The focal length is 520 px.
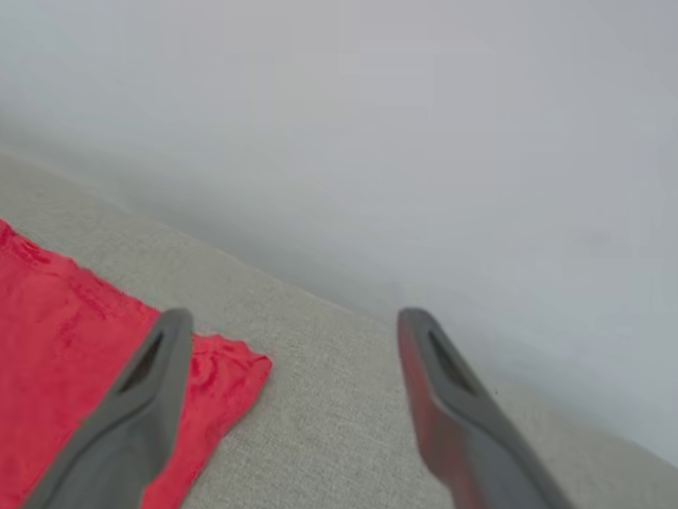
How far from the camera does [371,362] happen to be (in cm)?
39.9

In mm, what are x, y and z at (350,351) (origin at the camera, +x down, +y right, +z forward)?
(75, 9, 402)

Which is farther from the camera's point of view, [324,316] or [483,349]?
[483,349]

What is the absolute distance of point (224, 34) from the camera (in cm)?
49.1

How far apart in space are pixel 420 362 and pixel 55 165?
0.742 m

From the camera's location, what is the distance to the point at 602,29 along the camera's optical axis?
385mm

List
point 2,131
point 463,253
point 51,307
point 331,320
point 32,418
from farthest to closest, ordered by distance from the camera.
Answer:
point 2,131 → point 463,253 → point 331,320 → point 51,307 → point 32,418

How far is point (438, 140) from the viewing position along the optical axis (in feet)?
1.560

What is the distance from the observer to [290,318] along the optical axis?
41.1 cm

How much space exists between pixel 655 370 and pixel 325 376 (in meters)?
0.363

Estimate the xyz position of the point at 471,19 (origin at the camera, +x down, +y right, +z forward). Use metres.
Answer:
(-0.176, 0.098, 0.411)

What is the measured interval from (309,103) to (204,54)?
117 mm

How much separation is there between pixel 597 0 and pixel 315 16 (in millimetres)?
211

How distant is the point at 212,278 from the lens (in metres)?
0.422

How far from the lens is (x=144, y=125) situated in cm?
59.3

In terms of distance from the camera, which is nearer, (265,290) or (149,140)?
(265,290)

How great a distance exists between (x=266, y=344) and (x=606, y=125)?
308 millimetres

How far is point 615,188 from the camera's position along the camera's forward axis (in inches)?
17.55

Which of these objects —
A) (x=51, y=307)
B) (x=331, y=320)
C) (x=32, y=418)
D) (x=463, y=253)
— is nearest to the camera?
(x=32, y=418)

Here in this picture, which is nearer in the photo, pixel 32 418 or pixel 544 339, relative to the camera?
pixel 32 418

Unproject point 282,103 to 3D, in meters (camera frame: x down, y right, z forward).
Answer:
(-0.146, -0.056, 0.511)

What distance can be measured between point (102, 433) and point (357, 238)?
51.0 cm

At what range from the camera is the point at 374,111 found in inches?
18.97
